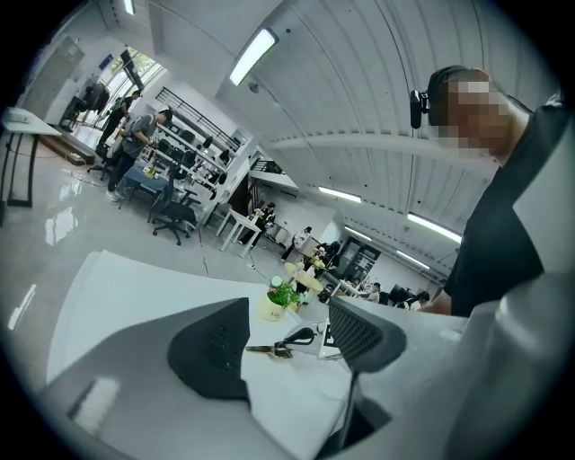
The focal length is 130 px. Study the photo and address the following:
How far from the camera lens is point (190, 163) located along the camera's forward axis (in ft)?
7.55

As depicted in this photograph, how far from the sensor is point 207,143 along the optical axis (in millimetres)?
2134

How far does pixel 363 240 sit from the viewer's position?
4.15m

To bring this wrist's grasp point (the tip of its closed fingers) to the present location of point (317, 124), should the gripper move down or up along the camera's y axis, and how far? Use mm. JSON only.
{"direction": "up", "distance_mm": 1880}

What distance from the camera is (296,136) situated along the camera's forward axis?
100.30 inches

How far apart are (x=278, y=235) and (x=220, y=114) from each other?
25.536ft

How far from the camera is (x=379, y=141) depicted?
54.41 inches

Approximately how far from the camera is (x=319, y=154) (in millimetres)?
2738

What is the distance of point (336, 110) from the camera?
4.829 ft

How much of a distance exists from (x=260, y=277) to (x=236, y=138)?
358.19 inches

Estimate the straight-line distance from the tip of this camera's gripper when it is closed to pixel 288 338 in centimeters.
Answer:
30.7

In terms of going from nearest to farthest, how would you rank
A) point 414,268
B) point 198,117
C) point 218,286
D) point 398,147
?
1. point 218,286
2. point 398,147
3. point 414,268
4. point 198,117

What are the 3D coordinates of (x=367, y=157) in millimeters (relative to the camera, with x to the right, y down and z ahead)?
(1329, -1254, 1961)

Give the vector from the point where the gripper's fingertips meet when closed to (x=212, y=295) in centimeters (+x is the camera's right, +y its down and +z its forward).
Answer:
(-27.9, 17.2, 30.5)

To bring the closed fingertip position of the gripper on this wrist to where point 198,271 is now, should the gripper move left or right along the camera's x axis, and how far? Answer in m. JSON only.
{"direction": "left", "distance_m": 1.195}

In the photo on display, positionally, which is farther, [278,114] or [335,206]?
[335,206]

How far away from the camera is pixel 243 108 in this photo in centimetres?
241.1

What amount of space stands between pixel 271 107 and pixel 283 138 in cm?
91.7

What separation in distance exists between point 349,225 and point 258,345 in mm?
4549

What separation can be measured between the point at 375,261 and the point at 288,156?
428.8 centimetres

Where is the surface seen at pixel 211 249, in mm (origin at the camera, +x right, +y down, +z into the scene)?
(-1451, 338, 2311)

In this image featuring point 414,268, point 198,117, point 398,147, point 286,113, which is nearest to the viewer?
point 398,147

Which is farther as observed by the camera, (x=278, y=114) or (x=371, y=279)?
(x=371, y=279)

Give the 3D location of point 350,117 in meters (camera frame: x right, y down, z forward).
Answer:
(0.842, -1.575, 1.454)

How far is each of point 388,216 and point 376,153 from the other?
5.930ft

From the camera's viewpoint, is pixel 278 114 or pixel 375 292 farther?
pixel 375 292

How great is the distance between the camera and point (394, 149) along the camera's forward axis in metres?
1.30
